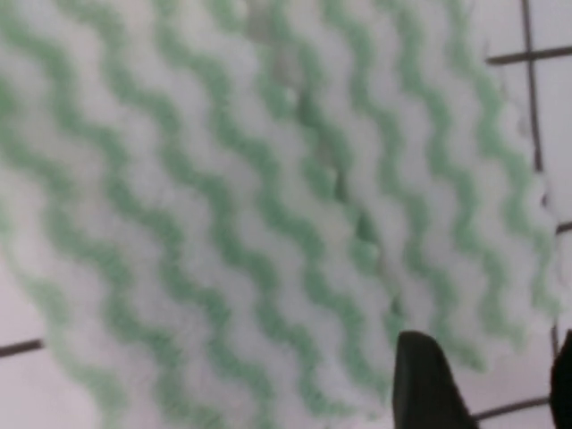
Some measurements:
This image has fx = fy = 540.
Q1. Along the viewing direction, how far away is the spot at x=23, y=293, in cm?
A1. 12.5 cm

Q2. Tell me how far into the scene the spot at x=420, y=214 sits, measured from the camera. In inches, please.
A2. 5.8 in

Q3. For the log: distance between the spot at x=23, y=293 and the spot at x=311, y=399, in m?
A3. 0.076 m

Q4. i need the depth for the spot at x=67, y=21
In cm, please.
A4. 12.2 cm

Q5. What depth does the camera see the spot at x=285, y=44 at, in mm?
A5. 134 mm

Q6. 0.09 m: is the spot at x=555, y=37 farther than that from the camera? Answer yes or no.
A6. Yes

